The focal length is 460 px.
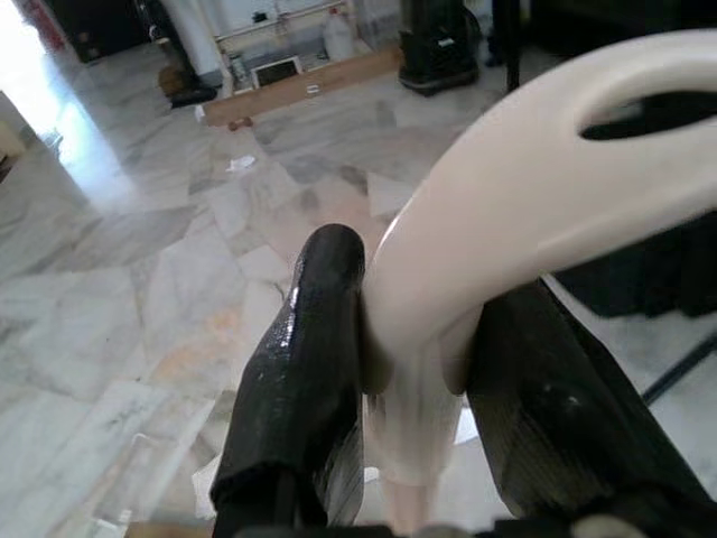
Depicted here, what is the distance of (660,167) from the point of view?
0.243 ft

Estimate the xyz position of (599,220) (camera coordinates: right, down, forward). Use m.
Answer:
(0.043, -0.008, 0.081)

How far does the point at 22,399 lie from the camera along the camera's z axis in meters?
1.123

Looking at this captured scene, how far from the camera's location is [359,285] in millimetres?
73

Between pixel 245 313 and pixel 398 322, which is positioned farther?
pixel 245 313

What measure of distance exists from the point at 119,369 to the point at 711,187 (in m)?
1.266

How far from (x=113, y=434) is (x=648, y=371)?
1.095 metres

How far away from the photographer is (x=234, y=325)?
3.752 ft

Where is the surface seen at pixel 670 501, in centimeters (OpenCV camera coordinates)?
(5.0, 3.8, 7.2)

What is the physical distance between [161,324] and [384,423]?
1.246 meters

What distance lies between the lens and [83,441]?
0.991 meters

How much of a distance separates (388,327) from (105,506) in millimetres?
1048

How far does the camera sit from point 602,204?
8.0 cm

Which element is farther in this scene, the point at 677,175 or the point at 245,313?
the point at 245,313

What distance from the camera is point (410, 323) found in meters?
0.066

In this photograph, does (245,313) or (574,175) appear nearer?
(574,175)

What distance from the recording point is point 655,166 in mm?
75

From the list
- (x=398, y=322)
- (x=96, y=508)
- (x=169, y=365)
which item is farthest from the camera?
(x=169, y=365)

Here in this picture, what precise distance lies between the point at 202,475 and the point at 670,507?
3.078 ft

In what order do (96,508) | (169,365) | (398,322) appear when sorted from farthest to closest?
1. (169,365)
2. (96,508)
3. (398,322)

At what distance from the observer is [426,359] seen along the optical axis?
0.071 meters

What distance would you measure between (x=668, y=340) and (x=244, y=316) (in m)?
0.935

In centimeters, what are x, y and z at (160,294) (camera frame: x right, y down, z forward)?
(-57.0, 8.9, 130.0)
